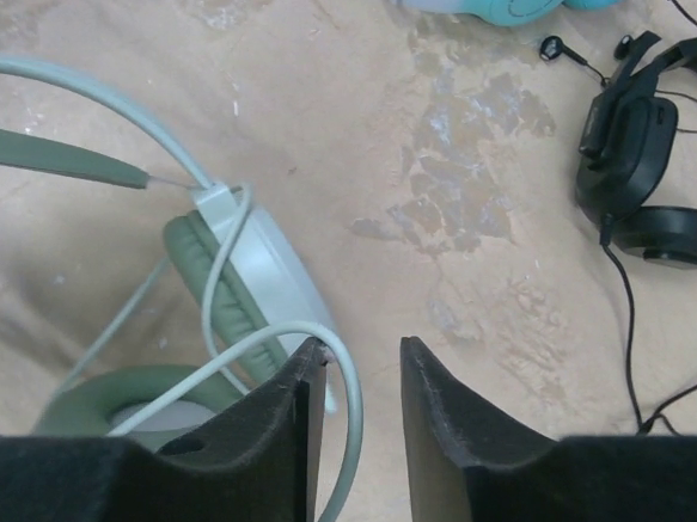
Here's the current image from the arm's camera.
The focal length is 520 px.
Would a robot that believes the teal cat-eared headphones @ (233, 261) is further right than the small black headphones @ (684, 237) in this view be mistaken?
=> Yes.
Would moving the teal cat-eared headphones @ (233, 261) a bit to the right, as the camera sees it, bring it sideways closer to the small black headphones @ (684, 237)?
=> Yes.
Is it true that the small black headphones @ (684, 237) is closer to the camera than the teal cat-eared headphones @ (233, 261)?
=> No.
